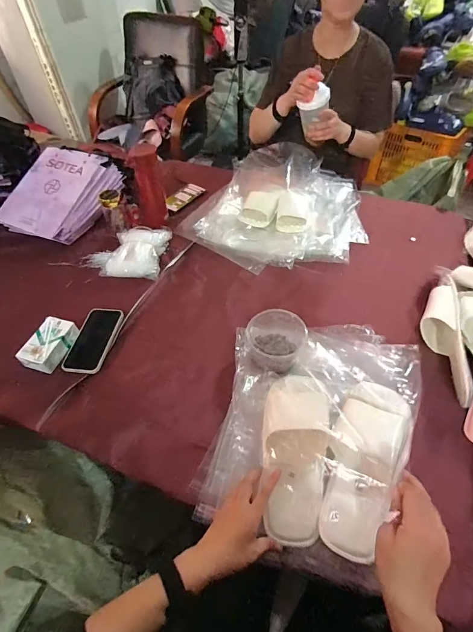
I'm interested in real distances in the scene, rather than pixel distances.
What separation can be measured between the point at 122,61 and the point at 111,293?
5.513ft

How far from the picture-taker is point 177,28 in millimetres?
1597

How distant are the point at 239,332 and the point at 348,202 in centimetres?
55.3

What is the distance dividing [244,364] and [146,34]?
1788mm

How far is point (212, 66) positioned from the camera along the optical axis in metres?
2.310

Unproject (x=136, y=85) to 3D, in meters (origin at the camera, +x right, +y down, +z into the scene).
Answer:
(-0.502, -1.149, 1.680)

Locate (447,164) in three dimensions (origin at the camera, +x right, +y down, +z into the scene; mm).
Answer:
(755, -539, 1201)

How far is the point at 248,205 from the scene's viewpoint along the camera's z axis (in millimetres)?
964

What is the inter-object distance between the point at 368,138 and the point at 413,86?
0.976 meters

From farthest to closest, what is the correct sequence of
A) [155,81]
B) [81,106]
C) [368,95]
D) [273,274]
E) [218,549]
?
[81,106] → [155,81] → [368,95] → [273,274] → [218,549]

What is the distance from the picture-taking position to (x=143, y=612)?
37.6 cm

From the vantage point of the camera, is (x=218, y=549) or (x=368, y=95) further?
(x=368, y=95)

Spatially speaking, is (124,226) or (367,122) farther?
(367,122)

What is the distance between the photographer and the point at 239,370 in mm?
655

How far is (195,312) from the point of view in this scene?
0.746 meters

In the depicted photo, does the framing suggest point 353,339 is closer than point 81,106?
Yes

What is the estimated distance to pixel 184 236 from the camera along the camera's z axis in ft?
2.990

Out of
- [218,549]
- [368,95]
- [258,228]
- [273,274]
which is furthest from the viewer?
[368,95]

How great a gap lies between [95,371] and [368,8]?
2.180 meters

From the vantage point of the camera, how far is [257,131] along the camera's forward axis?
1164 millimetres

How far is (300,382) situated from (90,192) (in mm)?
748

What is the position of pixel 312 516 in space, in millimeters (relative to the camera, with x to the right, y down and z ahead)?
(113, 297, 498)

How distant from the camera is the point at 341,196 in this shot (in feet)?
3.286
